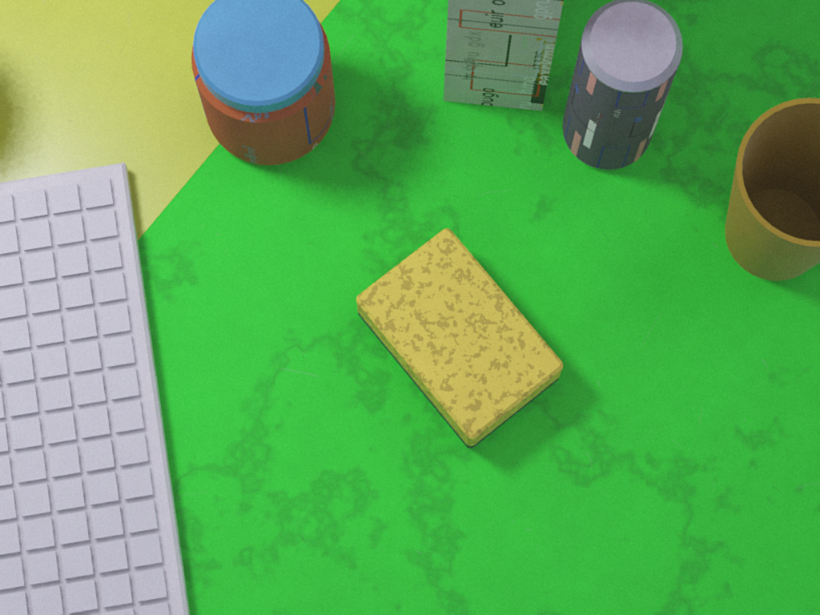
Query: How far back from the lens is the cup at (777, 193)?
Result: 1088 mm
Query: From where this photo was taken, how far away is the jar at (264, 78)?
Result: 1006 mm
Query: Tell me if the can at (621, 82) is beyond 400 mm from the camera.
Result: yes
Query: Depth reading at the sponge at (459, 338)?
Result: 1037 mm
Query: Estimate the camera's range to the surface at (0, 614).
Result: 1013 mm
Query: What's the depth to the surface at (685, 51)?
Result: 1115 mm
